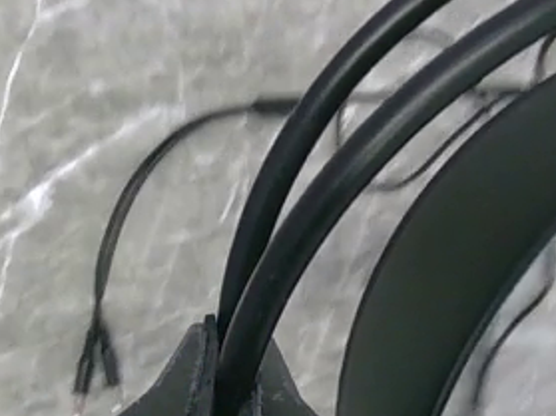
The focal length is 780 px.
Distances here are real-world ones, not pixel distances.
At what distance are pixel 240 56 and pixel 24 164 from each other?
13.4 cm

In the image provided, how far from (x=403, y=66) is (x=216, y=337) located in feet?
1.227

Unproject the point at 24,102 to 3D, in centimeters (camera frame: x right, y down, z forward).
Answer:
(-13.1, -5.4, 40.7)

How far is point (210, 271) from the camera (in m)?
0.438

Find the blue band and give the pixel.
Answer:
[515, 211]

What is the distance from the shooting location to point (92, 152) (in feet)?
1.371

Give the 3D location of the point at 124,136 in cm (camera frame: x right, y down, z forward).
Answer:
(-8.3, -3.8, 42.4)

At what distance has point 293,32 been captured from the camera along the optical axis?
461 mm

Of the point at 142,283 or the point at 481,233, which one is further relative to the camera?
the point at 142,283

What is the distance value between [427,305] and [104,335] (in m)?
0.305

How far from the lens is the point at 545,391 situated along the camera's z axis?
513 millimetres

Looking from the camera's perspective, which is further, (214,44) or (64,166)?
(214,44)

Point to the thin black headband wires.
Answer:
(295, 204)

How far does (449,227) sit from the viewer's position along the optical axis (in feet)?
0.473

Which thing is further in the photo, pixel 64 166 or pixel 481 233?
pixel 64 166

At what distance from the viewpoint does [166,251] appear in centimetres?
42.9

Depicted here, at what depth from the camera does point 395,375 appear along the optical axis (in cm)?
13.8

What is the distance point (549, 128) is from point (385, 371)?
53 mm

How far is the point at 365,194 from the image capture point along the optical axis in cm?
47.3
